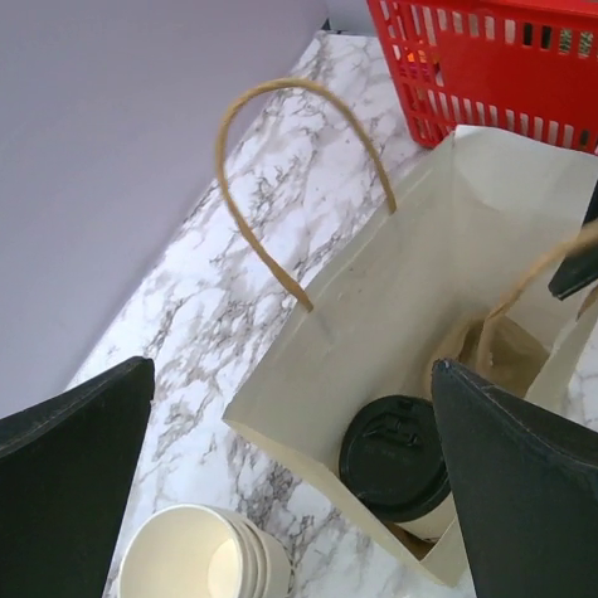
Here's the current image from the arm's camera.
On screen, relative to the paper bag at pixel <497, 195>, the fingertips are lower.
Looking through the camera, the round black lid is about 338 mm away.
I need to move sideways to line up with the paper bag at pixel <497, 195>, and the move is 124 mm right.
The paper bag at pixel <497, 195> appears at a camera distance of 309 mm.
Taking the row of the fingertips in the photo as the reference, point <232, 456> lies below it.
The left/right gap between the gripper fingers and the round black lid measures 61 mm right.
